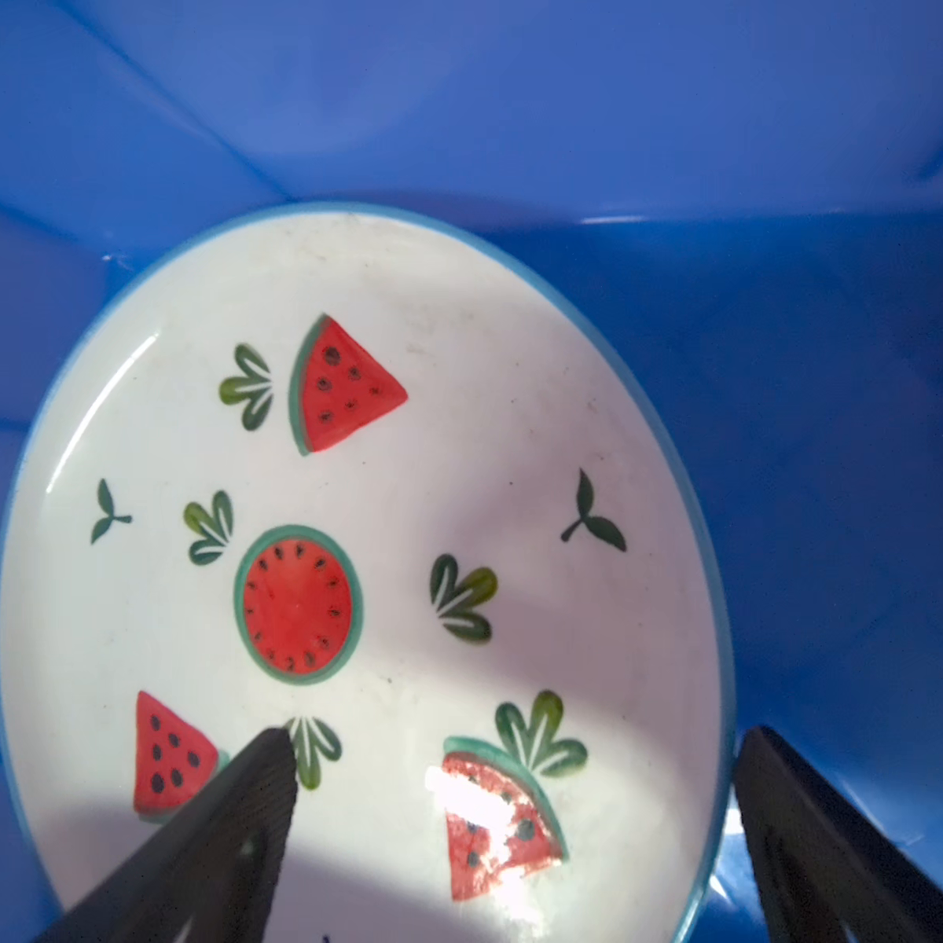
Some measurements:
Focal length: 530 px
Q1. If this photo were printed as a transparency, would the blue plastic bin at pixel (809, 188) appear on the right or left when viewed face-up?
[A] right
[B] left
A1. A

Q2. Hit the blue plastic bin at pixel (809, 188) from its right side, as seen in the image: would it move toward the picture's middle?
[A] yes
[B] no
A2. A

